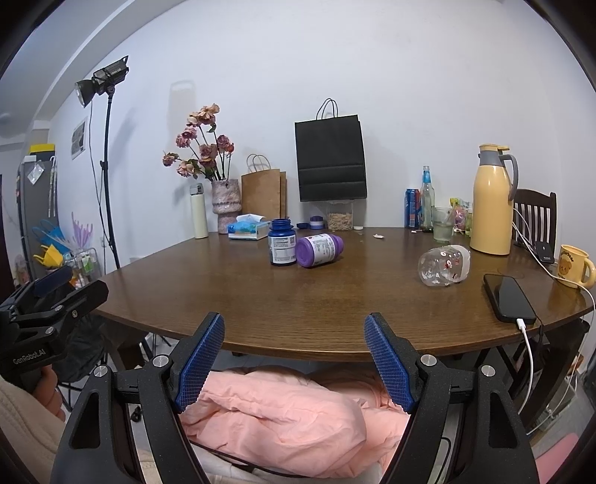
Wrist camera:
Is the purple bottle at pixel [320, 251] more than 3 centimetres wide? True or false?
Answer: True.
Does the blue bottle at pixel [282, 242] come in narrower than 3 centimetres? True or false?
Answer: False.
